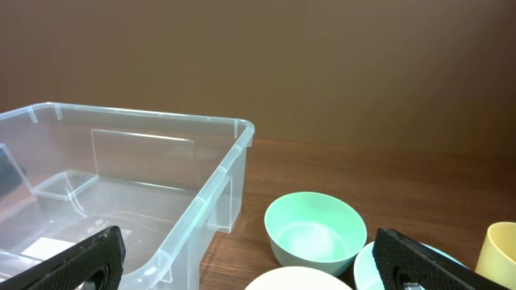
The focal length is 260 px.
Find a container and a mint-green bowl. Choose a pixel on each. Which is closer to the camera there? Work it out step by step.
Container: pixel (133, 169), depth ~ 45.0 cm
Mint-green bowl: pixel (314, 225), depth ~ 36.3 cm
Comparison: 36.3 < 45.0
Closer to the camera: mint-green bowl
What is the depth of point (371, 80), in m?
0.551
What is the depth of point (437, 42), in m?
0.503
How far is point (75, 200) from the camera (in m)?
0.412
